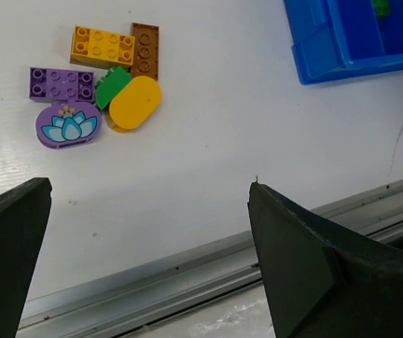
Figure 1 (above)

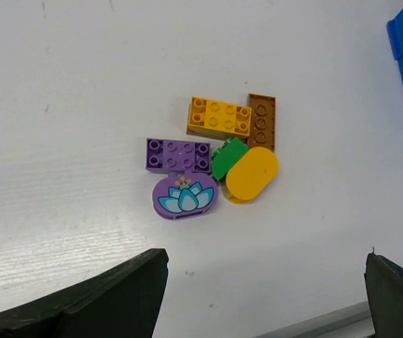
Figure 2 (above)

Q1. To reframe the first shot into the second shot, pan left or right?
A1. left

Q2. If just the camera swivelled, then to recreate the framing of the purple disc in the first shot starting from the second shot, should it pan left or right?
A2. right

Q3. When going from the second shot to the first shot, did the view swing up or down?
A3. down

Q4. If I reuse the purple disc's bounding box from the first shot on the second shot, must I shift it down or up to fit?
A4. down

